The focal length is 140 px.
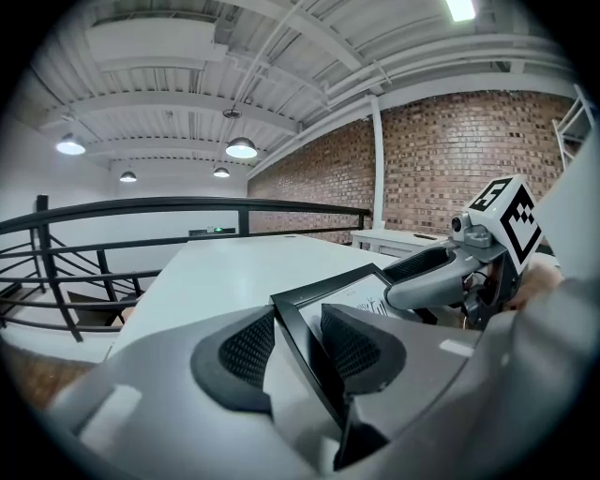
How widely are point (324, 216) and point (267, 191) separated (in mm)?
2529

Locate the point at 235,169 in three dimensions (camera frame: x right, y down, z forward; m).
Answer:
(-2.670, -2.841, 5.243)

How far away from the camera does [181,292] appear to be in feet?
0.601

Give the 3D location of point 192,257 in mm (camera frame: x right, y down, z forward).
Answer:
(-318, 58, 359)

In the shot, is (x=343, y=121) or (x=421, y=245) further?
(x=343, y=121)

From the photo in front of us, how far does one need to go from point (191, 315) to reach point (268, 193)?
4416 millimetres

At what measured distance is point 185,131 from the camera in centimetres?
248.8

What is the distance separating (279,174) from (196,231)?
381.1 cm

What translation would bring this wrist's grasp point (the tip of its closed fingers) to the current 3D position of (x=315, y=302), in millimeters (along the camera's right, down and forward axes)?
(6, 6, 12)

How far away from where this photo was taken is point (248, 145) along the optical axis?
1.924m

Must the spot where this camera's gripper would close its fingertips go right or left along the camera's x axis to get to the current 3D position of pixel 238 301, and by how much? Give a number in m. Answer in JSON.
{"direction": "left", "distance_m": 0.099}

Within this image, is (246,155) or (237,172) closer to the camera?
(246,155)

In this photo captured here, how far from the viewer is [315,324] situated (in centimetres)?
9.9

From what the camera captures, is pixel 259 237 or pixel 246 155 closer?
pixel 259 237

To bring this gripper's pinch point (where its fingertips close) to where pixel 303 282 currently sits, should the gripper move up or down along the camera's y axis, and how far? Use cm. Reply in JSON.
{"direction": "down", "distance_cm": 3.2}

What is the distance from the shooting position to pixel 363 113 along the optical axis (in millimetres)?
1681

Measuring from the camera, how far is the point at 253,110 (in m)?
2.140

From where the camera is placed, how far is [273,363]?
0.101 meters

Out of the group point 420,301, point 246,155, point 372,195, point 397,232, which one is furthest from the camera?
point 246,155

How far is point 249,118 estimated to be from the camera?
2.159 m

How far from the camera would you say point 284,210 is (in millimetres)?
1014

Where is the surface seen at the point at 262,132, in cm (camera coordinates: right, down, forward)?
(-100.5, -283.5, 324.1)

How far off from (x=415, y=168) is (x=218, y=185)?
5.996 meters

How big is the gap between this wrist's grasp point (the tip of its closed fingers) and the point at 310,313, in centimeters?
1.4

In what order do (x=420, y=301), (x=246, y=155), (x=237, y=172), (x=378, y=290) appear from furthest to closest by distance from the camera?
(x=237, y=172) > (x=246, y=155) > (x=378, y=290) > (x=420, y=301)

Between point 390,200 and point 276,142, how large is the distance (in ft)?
12.764

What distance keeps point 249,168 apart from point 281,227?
12.316 feet
